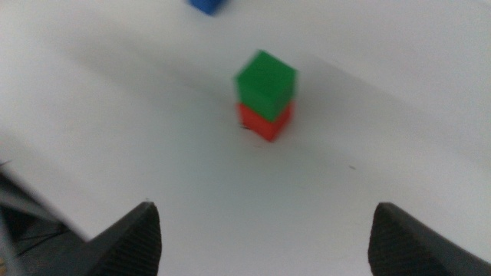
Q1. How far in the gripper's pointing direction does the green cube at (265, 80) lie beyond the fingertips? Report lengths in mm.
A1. 271 mm

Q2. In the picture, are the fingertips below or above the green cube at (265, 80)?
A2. below

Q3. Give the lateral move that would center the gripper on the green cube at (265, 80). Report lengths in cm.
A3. 1.3 cm right

